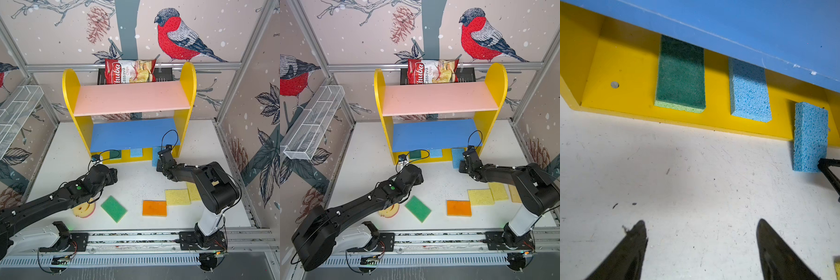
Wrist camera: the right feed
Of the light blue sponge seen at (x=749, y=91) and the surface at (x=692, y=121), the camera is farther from the light blue sponge seen at (x=749, y=91).
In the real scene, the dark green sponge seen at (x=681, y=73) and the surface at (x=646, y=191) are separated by 15.8cm, point to point.
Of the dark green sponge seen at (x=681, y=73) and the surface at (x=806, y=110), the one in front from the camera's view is the dark green sponge seen at (x=681, y=73).
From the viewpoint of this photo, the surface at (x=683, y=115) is 23.0cm away.
